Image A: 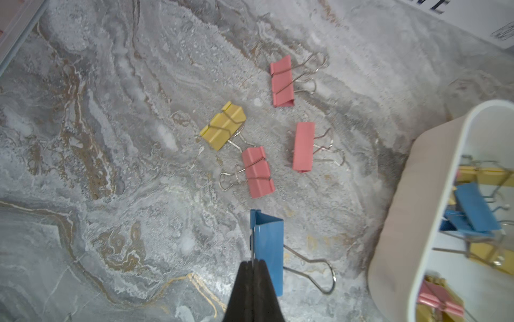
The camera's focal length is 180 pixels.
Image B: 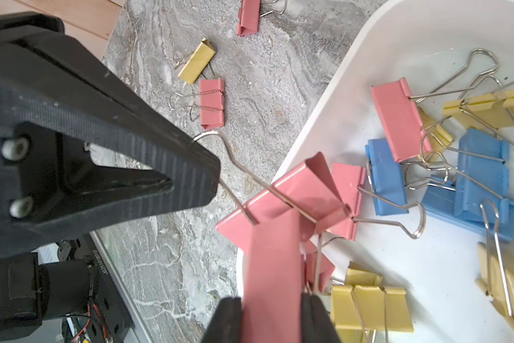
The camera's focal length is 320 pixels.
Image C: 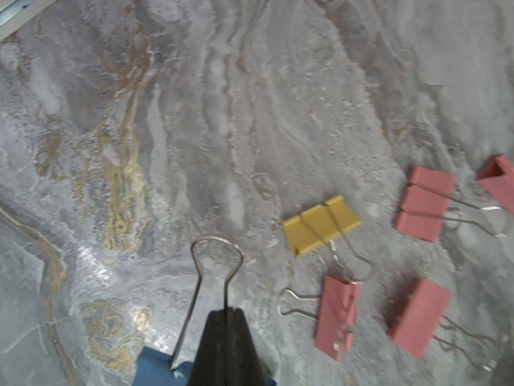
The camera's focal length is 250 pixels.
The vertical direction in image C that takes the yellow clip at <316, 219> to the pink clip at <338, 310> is down.
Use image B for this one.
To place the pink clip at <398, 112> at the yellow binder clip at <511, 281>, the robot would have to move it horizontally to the right in the image.
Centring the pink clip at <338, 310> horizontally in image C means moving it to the left.
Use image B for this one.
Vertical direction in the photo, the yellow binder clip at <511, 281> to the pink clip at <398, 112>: up.
